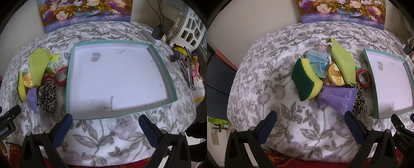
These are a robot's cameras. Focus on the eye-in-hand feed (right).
Input: Depth difference? the teal-rimmed tray at x=369, y=67 vs. the gold round tin at x=334, y=75. (Unit: centimeters)
Output: 3.6 cm.
Input: Depth difference? the red tape roll at x=363, y=78 vs. the green-and-yellow sponge at x=306, y=79. (Unit: centimeters)
Output: 3.2 cm.
Input: Depth difference? the lime cloth at x=343, y=61 vs. the spot at x=260, y=134. (Unit: centimeters)
Output: 9.5 cm.
Input: Depth difference? the spot at x=278, y=96 vs. the purple packet at x=338, y=99. (Unit: centimeters)
Output: 8.6 cm.
Input: Depth difference? the spot at x=309, y=62 vs. the leopard-print scrunchie at x=359, y=101. (Unit: centimeters)
Output: 3.4 cm.
Input: farther from camera: the spot at x=323, y=23 or the spot at x=314, y=120?
Output: The spot at x=323, y=23.
Input: How far into the scene is the spot at x=352, y=149, counting from the camera (centimeters)?
Output: 14.1 cm.
